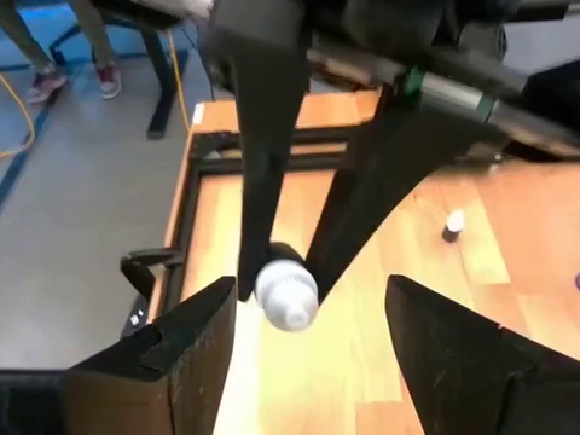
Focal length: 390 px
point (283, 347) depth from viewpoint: 42.0 cm.
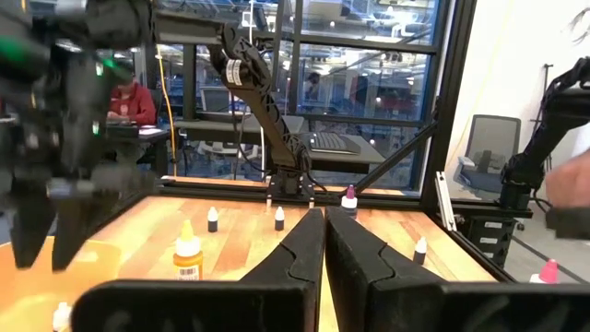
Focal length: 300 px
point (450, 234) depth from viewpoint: 66.7 cm.
